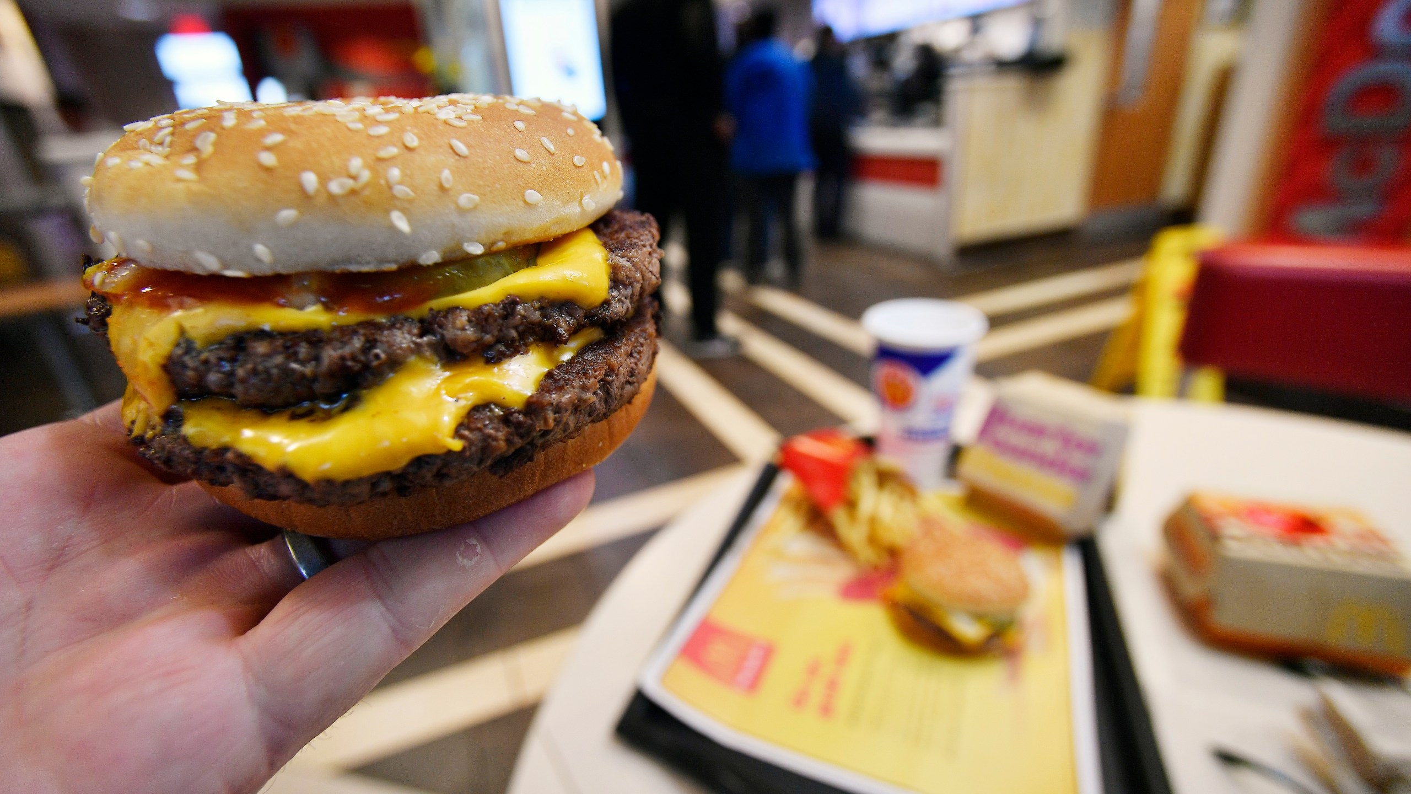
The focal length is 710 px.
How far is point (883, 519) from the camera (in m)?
0.188
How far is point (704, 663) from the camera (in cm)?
15.6
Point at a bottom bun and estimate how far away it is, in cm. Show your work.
Location: (452, 493)
Edge pixels: (232, 506), (651, 400)
Span in pixels = √((651 − 232)² + (506 − 400)²) = 432 px
Actual span ≈ 8.7 cm
Depth = focal length × actual span / span in pixels = 710 × 8.7 / 432 = 14.3 cm
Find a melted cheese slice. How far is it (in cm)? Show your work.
Location: (217, 322)
Edge pixels: (116, 352), (607, 263)
Span in pixels = √((607 − 116)² + (352 − 263)²) = 499 px
Actual span ≈ 9.1 cm
Depth = focal length × actual span / span in pixels = 710 × 9.1 / 499 = 12.9 cm
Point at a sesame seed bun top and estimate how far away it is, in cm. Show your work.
Location: (350, 182)
Edge pixels: (88, 199), (621, 170)
Span in pixels = √((621 − 88)² + (199 − 170)²) = 534 px
Actual span ≈ 9.4 cm
Depth = focal length × actual span / span in pixels = 710 × 9.4 / 534 = 12.5 cm
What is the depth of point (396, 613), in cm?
14.1
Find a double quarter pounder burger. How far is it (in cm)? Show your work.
Location: (376, 302)
Edge pixels: (88, 285), (655, 320)
Span in pixels = √((655 − 88)² + (320 − 285)²) = 568 px
Actual span ≈ 10.4 cm
Depth = focal length × actual span / span in pixels = 710 × 10.4 / 568 = 13.0 cm
